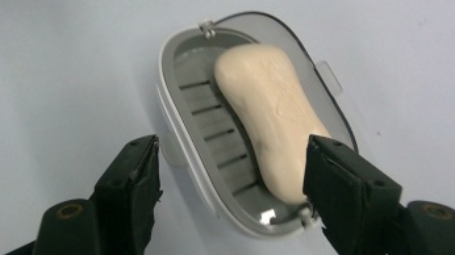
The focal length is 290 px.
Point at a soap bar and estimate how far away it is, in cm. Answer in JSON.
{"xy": [258, 83], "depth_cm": 18.3}
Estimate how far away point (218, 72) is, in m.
0.191
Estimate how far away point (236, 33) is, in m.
0.211
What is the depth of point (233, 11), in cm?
22.7
